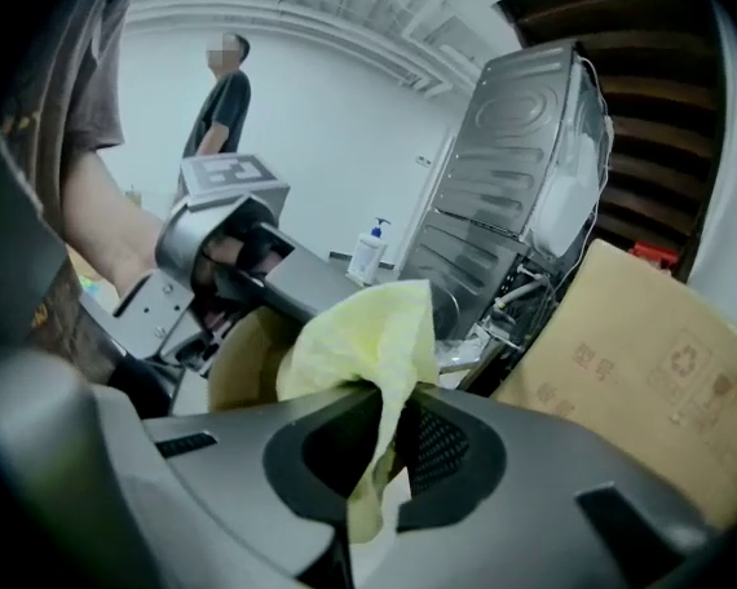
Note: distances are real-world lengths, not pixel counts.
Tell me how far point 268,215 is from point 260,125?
228.3 cm

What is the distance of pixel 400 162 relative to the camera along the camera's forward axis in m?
1.934

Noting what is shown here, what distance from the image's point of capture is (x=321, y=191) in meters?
1.903

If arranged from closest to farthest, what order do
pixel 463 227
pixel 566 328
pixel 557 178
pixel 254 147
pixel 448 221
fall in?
pixel 566 328, pixel 557 178, pixel 463 227, pixel 448 221, pixel 254 147

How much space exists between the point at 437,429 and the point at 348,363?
0.053m

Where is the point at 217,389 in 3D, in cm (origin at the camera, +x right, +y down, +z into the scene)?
(-8.1, 5.1, 8.7)

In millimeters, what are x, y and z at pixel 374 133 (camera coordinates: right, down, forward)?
(29, -1725, 1710)

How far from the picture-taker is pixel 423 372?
0.094 m

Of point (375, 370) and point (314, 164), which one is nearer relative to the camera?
point (375, 370)

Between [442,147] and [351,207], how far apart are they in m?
1.397

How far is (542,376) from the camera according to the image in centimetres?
19.7

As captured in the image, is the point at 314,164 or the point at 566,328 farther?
the point at 314,164

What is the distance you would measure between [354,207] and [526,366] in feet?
7.204

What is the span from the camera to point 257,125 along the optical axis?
1.389m

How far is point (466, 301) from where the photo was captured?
604 millimetres

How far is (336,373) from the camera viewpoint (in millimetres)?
102

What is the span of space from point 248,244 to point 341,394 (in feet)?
0.315

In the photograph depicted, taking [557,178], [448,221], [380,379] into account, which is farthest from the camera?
[448,221]

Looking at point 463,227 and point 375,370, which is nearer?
point 375,370

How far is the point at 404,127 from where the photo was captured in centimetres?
172.9

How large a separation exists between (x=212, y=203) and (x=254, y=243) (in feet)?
0.106

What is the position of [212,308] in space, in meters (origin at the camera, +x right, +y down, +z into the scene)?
(-0.100, 0.010, 0.109)

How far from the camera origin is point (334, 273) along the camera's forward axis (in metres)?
0.103
